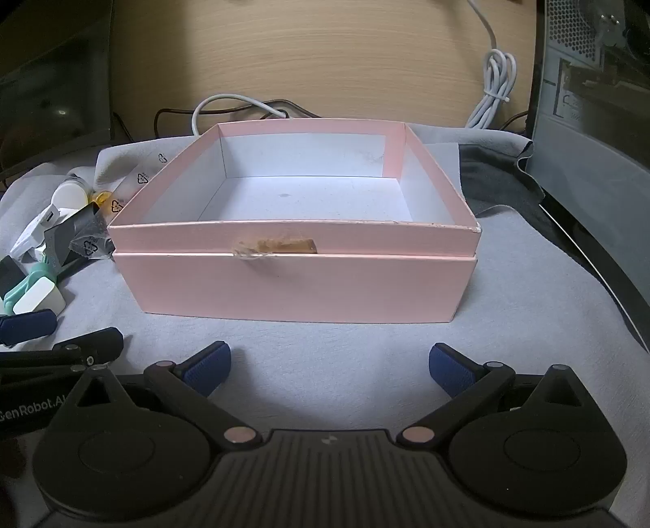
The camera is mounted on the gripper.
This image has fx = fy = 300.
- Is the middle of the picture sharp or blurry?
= The middle of the picture looks reasonably sharp.
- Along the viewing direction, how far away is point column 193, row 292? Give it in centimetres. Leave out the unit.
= 15.5
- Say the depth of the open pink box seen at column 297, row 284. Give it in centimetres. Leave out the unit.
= 14.8
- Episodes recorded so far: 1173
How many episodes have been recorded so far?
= 1173 episodes
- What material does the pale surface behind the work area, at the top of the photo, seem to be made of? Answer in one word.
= Wood
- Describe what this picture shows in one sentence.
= An open, empty pink box sits on a grey cloth in front of a black gripper with blue-padded tips, with small items piled to the left and cables behind.
